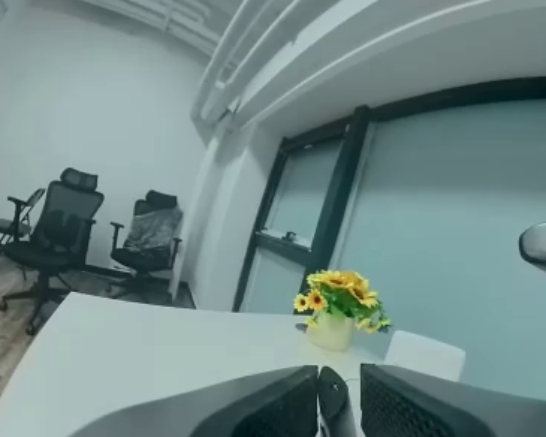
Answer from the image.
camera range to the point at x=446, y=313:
575 mm.
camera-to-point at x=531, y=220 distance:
403 mm.
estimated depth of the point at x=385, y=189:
976 mm.
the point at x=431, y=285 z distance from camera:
658 mm.
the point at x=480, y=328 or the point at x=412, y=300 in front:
The point at x=480, y=328.
